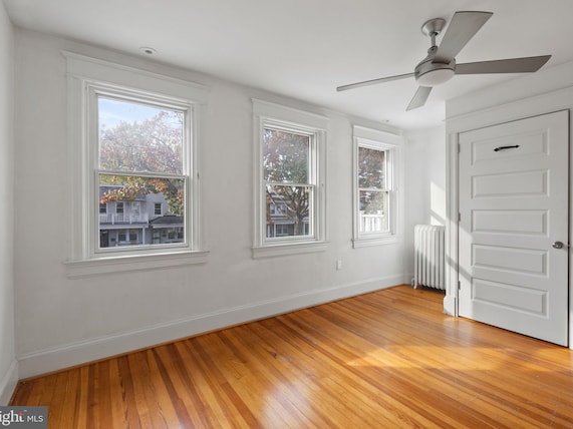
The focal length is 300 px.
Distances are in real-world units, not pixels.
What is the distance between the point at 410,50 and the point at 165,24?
1964 millimetres

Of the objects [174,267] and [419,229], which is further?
[419,229]

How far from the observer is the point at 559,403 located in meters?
1.86

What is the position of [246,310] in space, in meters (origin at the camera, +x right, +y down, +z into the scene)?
(-0.44, 1.07, 3.35)

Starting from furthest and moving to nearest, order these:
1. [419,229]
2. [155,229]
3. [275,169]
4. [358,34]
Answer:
[419,229]
[275,169]
[155,229]
[358,34]

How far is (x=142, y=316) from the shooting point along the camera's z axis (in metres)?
2.78

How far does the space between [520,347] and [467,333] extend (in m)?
0.44

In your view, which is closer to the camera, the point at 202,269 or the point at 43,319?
the point at 43,319

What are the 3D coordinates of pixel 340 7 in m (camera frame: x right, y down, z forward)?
(0.37, -1.40, 2.00)

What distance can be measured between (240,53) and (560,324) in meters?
3.83

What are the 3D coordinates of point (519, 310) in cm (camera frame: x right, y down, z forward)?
(238, 98, 294)

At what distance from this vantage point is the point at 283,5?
1997mm

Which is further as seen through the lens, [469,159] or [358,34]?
[469,159]

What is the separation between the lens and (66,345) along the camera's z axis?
2.45 meters

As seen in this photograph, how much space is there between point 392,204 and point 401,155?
835 millimetres

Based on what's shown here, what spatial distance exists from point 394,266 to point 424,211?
1.05 meters

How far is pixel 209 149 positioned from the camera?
10.2 feet

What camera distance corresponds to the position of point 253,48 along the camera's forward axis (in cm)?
254

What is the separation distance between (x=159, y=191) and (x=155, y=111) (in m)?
0.77

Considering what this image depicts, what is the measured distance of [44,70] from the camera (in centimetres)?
238

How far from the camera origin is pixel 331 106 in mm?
3934

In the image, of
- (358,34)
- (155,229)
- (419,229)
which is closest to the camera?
(358,34)

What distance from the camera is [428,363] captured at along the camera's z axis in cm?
240
